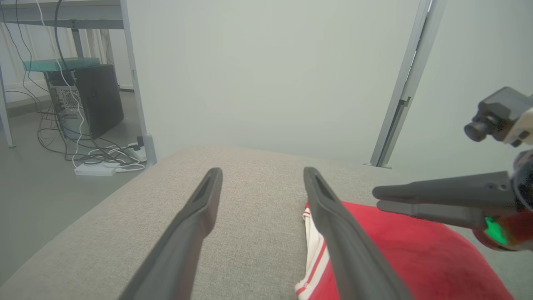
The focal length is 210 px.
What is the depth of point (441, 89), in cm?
64.5
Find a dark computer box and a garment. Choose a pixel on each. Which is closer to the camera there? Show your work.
Dark computer box: at (97, 91), depth: about 130.8 cm
Garment: at (441, 267), depth: about 21.5 cm
Depths: 21.5 < 130.8
Closer: garment
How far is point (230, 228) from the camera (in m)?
0.272
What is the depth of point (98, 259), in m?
0.224
